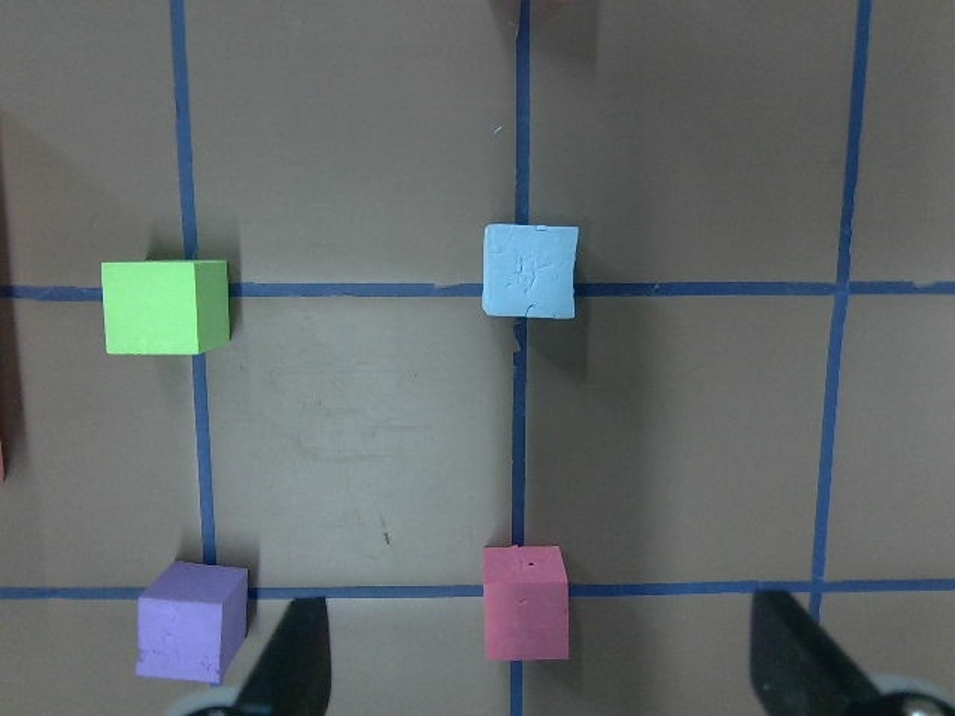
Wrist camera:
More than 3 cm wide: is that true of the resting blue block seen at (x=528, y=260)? Yes
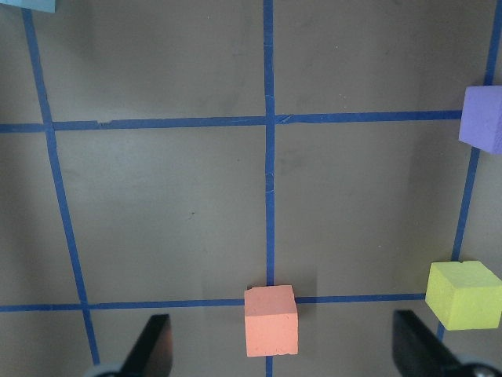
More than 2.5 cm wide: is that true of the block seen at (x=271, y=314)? Yes
